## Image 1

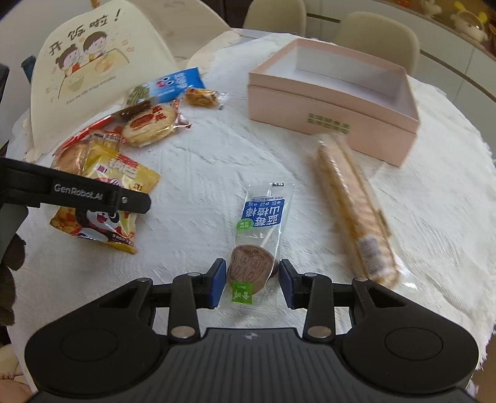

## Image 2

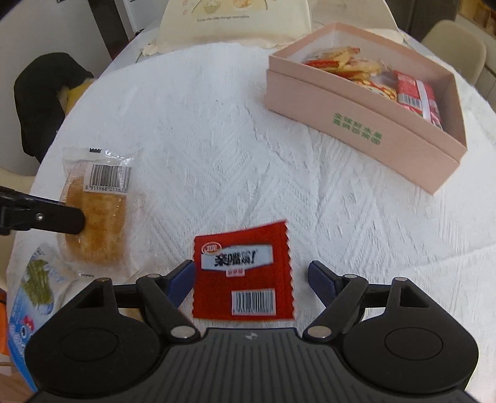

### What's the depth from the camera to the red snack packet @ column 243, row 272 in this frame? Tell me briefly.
Somewhere near 0.156 m.

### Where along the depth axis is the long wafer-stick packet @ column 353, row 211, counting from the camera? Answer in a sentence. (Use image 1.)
Its depth is about 0.166 m.

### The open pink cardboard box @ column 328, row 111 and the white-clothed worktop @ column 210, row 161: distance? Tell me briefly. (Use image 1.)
Around 0.139 m, point to point.

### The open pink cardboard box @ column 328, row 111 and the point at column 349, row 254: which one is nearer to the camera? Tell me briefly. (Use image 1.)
The point at column 349, row 254, I think.

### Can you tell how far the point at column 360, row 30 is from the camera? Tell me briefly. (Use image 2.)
Estimated at 0.237 m.

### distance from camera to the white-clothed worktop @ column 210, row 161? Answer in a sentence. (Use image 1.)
That's 0.243 m.

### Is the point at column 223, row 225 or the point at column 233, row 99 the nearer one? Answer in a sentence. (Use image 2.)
The point at column 223, row 225 is nearer the lens.

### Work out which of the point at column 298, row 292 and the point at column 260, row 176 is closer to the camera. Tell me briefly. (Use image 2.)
the point at column 298, row 292

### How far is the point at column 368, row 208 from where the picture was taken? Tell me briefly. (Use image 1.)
About 0.163 m from the camera.

